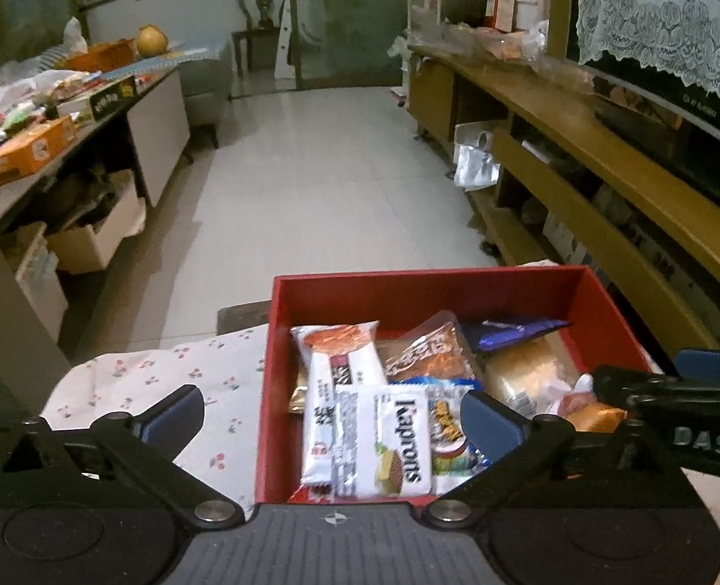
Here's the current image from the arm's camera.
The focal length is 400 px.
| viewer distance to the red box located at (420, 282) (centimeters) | 32.1 |
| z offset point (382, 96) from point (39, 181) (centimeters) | 171.0 |
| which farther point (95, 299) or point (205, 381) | point (95, 299) |
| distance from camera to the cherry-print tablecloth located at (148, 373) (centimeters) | 30.8 |
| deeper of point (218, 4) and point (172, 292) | point (218, 4) |
